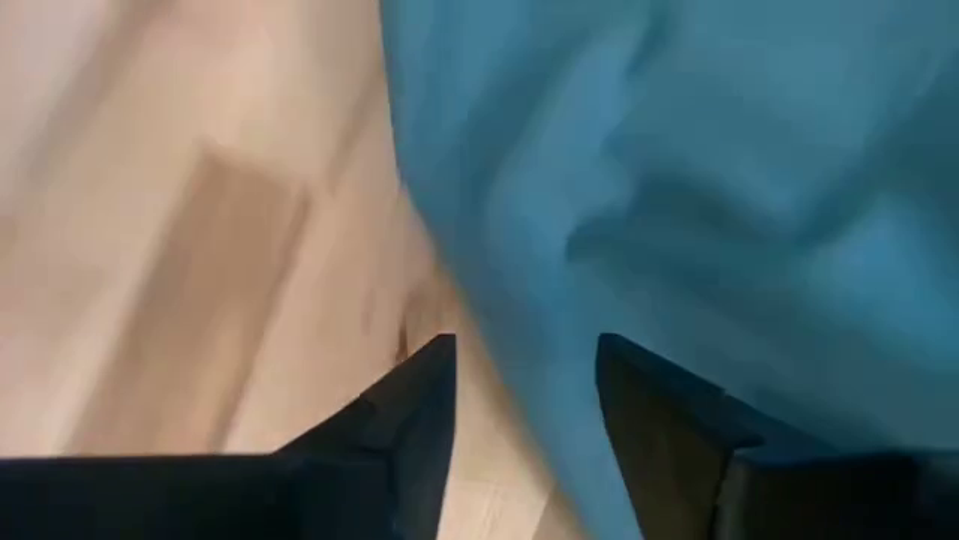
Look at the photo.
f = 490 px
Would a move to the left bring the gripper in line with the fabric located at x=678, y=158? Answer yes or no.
No.
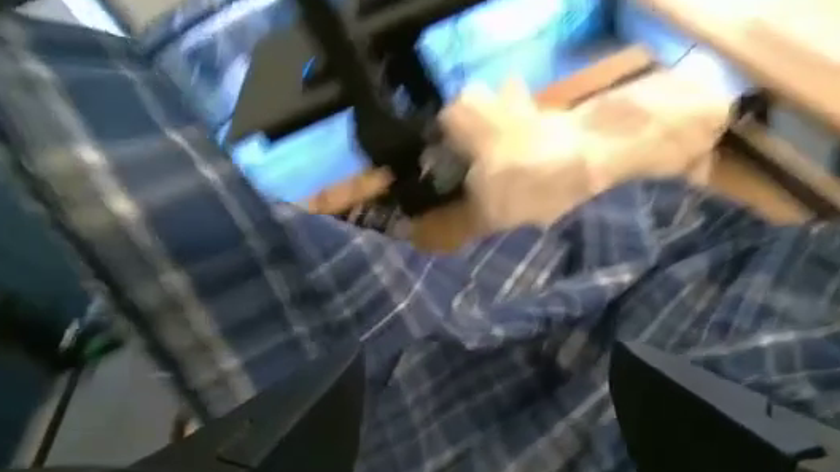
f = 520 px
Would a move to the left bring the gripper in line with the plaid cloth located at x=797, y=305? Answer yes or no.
No.
